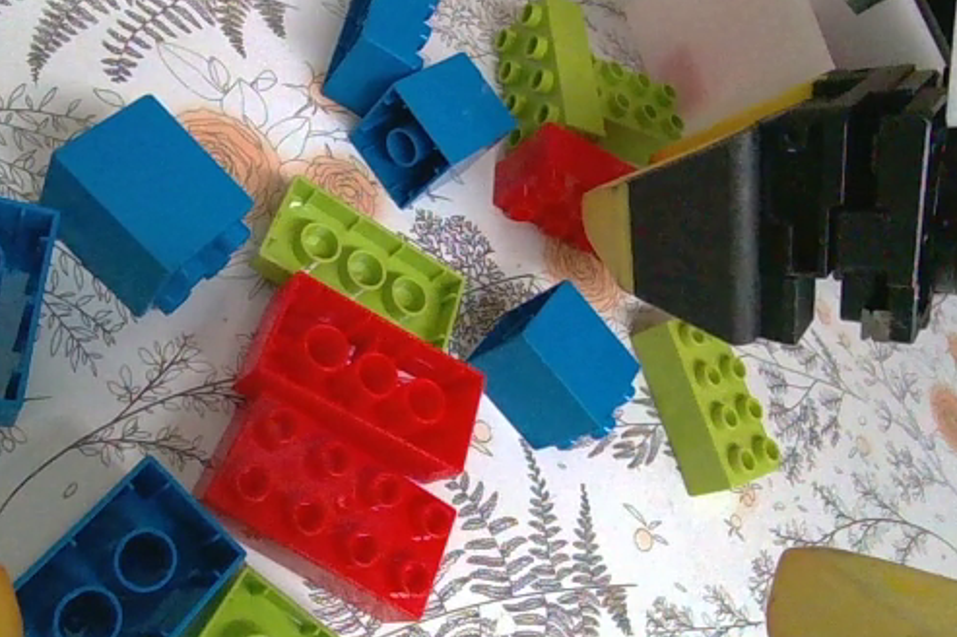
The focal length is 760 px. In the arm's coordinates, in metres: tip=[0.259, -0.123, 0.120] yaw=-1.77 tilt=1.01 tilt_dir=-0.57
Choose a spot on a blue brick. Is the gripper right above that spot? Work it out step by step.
Blue brick: at (113, 603)
Spot straight below the gripper: (194, 632)
Gap right in the image ~ -0.017 m
Gap up in the image ~ 0.006 m
Image right, in the arm's axes = (cos(yaw), sin(yaw)) = (cos(-1.77), sin(-1.77)) = (-0.198, -0.980)
Image up, in the arm's axes = (-sin(yaw), cos(yaw)) = (0.980, -0.198)
Move = gap right * image right + gap up * image up = -0.017 * (-0.198, -0.980) + 0.006 * (0.980, -0.198) = (0.009, 0.015) m
Target = tip + move = (0.259, -0.123) + (0.009, 0.015) = (0.268, -0.108) m
Length of the move = sqrt(0.009**2 + 0.015**2) = 0.017 m
Lined up (within 0.02 m)? 0.017 < 0.02, so yes
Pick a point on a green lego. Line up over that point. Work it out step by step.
Green lego: at (692, 369)
Spot straight below the gripper: (194, 632)
Gap right in the image ~ 0.177 m
Gap up in the image ~ 0.094 m
Image right, in the arm's axes = (cos(yaw), sin(yaw)) = (cos(-1.77), sin(-1.77)) = (-0.198, -0.980)
Image up, in the arm's axes = (-sin(yaw), cos(yaw)) = (0.980, -0.198)
Move = gap right * image right + gap up * image up = 0.177 * (-0.198, -0.980) + 0.094 * (0.980, -0.198) = (0.057, -0.192) m
Target = tip + move = (0.259, -0.123) + (0.057, -0.192) = (0.316, -0.315) m
Length of the move = sqrt(0.057**2 + (-0.192)**2) = 0.200 m
Lined up to begin with (within 0.02 m)? 0.200 >= 0.02, so no
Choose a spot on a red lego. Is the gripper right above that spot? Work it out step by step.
Red lego: at (352, 525)
Spot straight below the gripper: (194, 632)
Gap right in the image ~ 0.038 m
Gap up in the image ~ 0.026 m
Image right, in the arm's axes = (cos(yaw), sin(yaw)) = (cos(-1.77), sin(-1.77)) = (-0.198, -0.980)
Image up, in the arm's axes = (-sin(yaw), cos(yaw)) = (0.980, -0.198)
Move = gap right * image right + gap up * image up = 0.038 * (-0.198, -0.980) + 0.026 * (0.980, -0.198) = (0.018, -0.042) m
Target = tip + move = (0.259, -0.123) + (0.018, -0.042) = (0.277, -0.165) m
Length of the move = sqrt(0.018**2 + (-0.042)**2) = 0.046 m
Lined up (within 0.02 m)? 0.046 >= 0.02, so no
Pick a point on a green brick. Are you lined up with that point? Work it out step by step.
Green brick: at (325, 239)
Spot straight below the gripper: (194, 632)
Gap right in the image ~ 0.032 m
Gap up in the image ~ 0.113 m
Image right, in the arm's axes = (cos(yaw), sin(yaw)) = (cos(-1.77), sin(-1.77)) = (-0.198, -0.980)
Image up, in the arm's axes = (-sin(yaw), cos(yaw)) = (0.980, -0.198)
Move = gap right * image right + gap up * image up = 0.032 * (-0.198, -0.980) + 0.113 * (0.980, -0.198) = (0.104, -0.054) m
Target = tip + move = (0.259, -0.123) + (0.104, -0.054) = (0.363, -0.177) m
Length of the move = sqrt(0.104**2 + (-0.054)**2) = 0.117 m
Lined up (within 0.02 m)? 0.117 >= 0.02, so no
